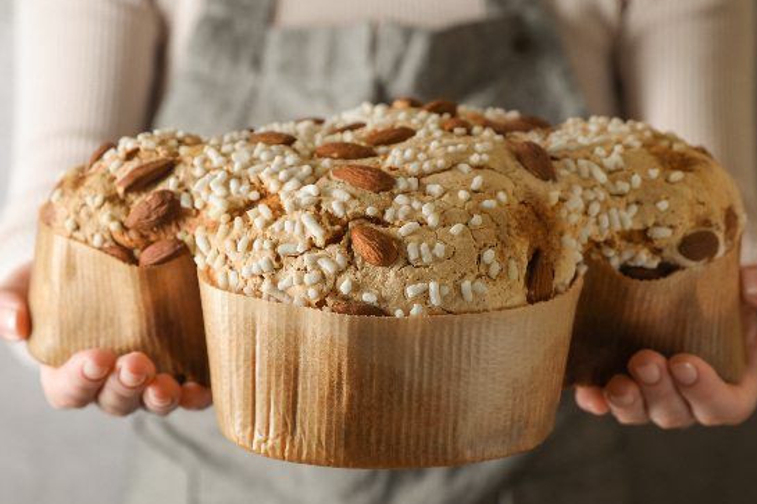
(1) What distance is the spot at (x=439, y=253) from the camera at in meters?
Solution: About 0.459 metres from the camera.
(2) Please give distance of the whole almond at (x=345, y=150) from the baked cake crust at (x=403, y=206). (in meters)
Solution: Around 0.038 metres.
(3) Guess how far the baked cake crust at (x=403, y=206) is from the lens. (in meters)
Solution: Depth: 0.468 metres.
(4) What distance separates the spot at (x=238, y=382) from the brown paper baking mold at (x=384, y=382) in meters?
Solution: It comes to 0.053 metres.
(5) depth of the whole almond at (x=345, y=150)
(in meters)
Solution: Roughly 0.494 metres from the viewpoint.
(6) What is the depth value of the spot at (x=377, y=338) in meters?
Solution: Its depth is about 0.462 metres.
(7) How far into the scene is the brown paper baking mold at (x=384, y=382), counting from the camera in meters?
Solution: About 0.468 metres.
